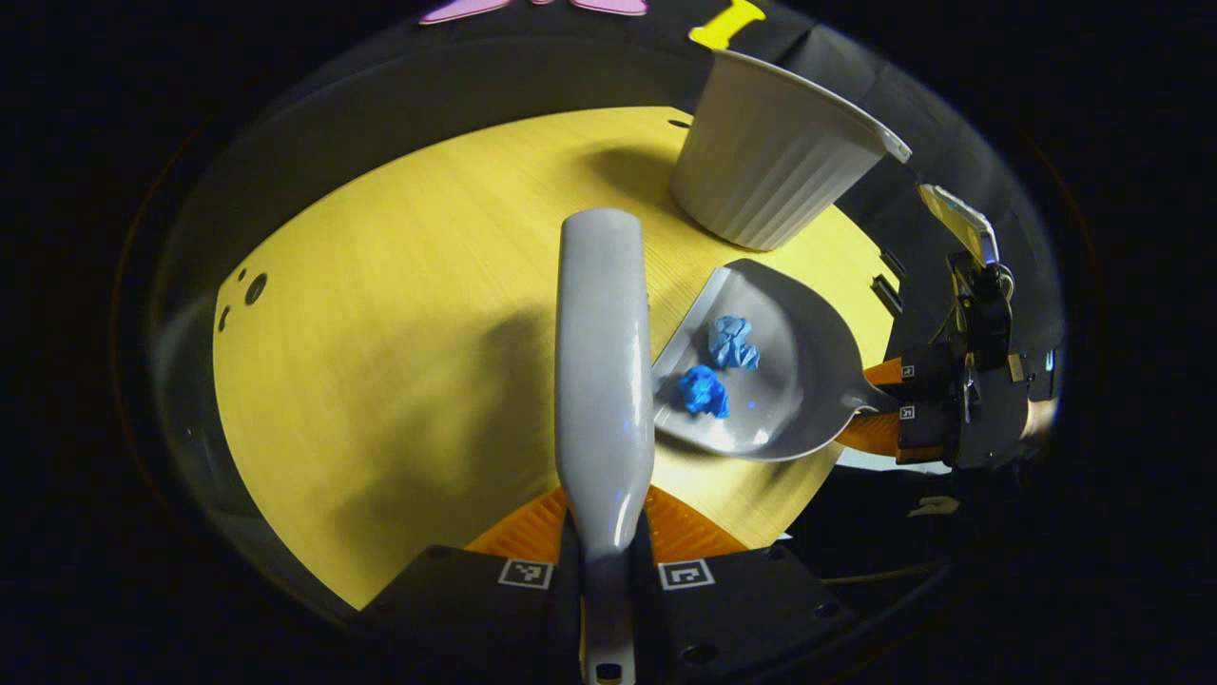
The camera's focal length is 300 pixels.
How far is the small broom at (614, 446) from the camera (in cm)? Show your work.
Real span ≈ 3.2 cm
Endpoints: (556, 446), (652, 446)
Span in pixels = 652 - 556 = 96 px
Depth = focal length * real span / span in pixels = 300 * 3.2 / 96 = 10.0 cm
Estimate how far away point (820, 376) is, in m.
0.221
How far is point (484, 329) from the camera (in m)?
0.220
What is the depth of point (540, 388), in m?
0.211
